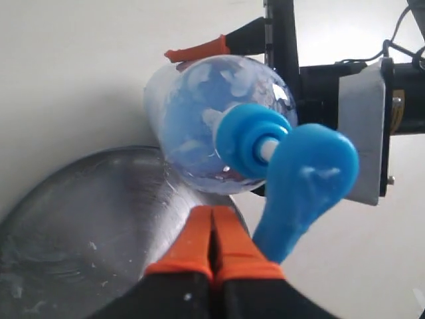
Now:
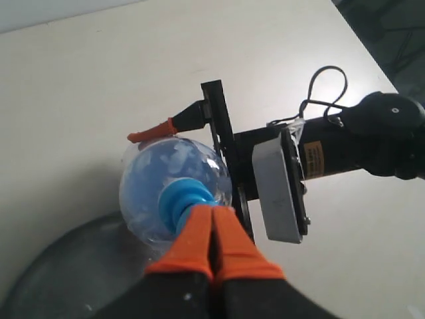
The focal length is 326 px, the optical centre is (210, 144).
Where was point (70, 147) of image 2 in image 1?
[83, 65]
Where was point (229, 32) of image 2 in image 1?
out of view
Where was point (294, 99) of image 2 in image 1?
[333, 53]
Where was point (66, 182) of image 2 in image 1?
[77, 104]
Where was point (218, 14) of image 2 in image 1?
out of view
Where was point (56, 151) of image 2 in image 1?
[67, 67]
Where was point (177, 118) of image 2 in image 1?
[232, 36]
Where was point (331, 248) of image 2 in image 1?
[349, 218]
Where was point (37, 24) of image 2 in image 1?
out of view
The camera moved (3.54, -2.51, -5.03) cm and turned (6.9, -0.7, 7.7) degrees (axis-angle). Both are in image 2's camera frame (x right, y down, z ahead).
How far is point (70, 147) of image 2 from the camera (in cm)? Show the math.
Match in image 1: (83, 65)
Lens distortion: small
Without the rotation = (83, 65) rotated by (-6.9, 0.7, -7.7) degrees = (83, 123)
Parallax in y = 123 - 147 = -24 px
Pixels from centre = 123 - 144 = -21 px
Depth = (focal length * move down - pixels from centre * move ahead) / parallax = (326 * (-2.51) - (-21) * (-5.03)) / (-24) = (-818.26 - 105.63) / (-24) = -923.89 / (-24) = 38.5 cm
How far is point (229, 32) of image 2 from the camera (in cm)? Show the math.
Match in image 1: out of view, so can't triangulate
Depth ≈ 58.3 cm
